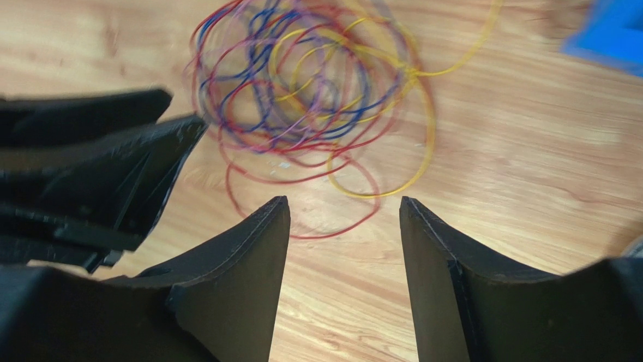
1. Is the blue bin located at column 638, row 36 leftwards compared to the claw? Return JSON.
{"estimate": false}
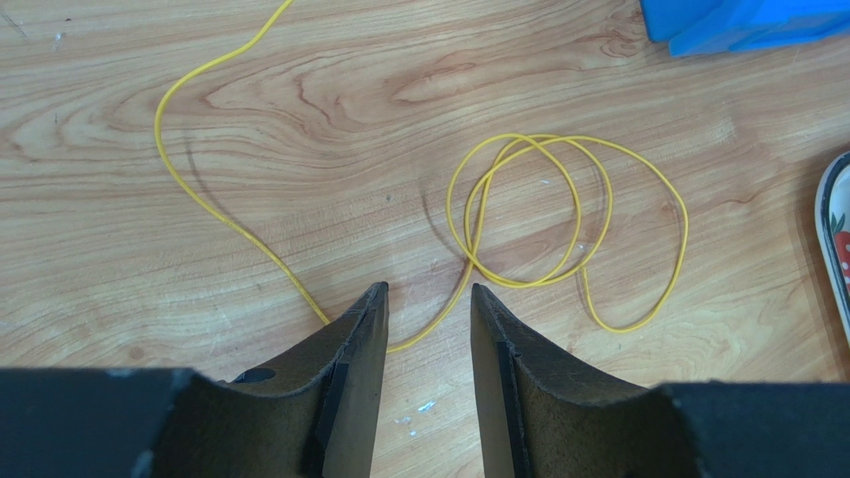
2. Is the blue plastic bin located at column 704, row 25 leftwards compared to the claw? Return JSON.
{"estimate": false}
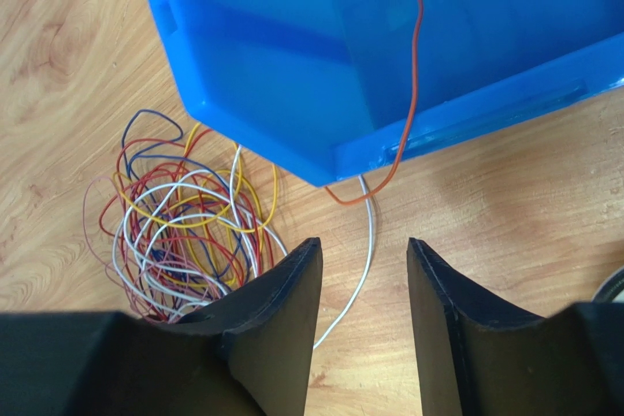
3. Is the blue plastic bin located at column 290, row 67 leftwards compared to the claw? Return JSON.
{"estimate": true}
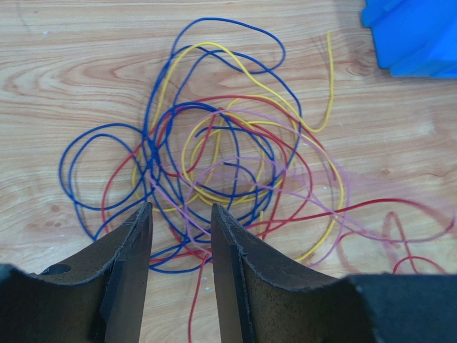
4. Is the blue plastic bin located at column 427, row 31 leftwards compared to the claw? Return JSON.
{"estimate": false}
